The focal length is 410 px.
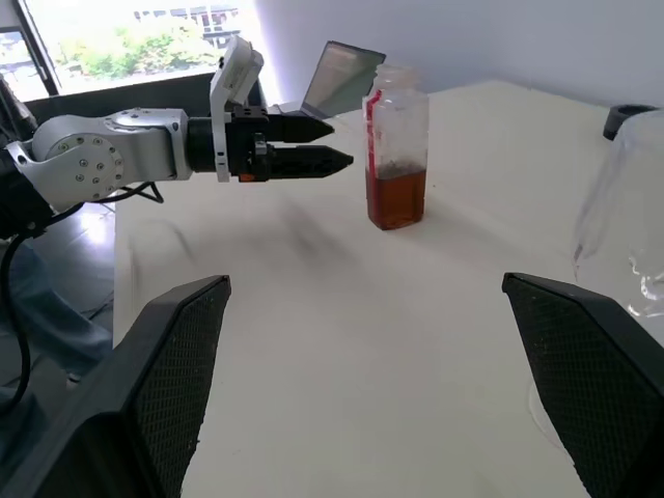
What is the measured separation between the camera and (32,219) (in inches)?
12.41

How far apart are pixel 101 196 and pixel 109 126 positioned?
0.191 feet

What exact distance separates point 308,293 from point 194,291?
28.2 centimetres

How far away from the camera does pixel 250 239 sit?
0.444 m

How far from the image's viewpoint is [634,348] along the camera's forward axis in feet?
0.209

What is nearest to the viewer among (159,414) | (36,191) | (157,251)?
(159,414)

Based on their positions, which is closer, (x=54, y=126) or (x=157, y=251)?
(x=54, y=126)

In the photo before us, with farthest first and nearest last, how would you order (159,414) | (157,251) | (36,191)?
(157,251) > (36,191) > (159,414)

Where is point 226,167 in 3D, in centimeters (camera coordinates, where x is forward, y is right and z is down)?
(35.6, -8.7, -7.4)

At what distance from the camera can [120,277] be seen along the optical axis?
0.418 metres

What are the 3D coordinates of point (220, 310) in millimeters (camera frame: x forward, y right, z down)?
(97, -25, 14)

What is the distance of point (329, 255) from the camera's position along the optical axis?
0.407m

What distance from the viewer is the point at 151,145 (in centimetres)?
33.7

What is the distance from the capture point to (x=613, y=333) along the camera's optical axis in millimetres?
67

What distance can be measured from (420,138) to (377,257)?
0.396ft

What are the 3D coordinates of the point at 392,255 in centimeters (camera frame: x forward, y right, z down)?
(39.9, 6.6, 0.4)

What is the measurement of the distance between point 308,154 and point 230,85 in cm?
8.7

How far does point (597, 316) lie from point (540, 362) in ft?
0.068

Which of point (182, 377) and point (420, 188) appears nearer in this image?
point (182, 377)

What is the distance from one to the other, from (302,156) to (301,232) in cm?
10.3

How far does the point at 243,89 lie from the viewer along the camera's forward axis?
0.344 m

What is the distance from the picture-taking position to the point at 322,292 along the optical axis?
364 mm

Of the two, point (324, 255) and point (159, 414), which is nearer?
point (159, 414)
